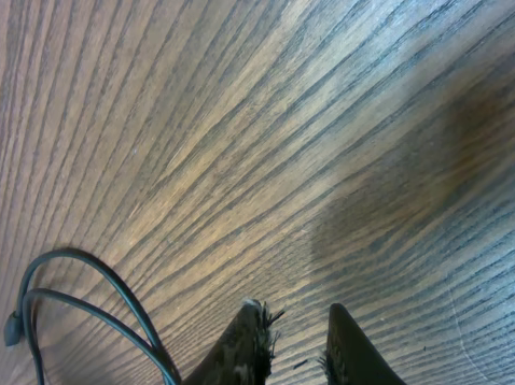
<question>What is the depth gap between the gripper fingertips and the smaller plug, along the approach direction only? A rough figure will do.</question>
<answer>Around 12 cm</answer>
<question>What lateral and vertical jog brings the TCP onto the line toward the smaller plug? A rough figure will do.</question>
<answer>21 cm to the left, 12 cm down</answer>
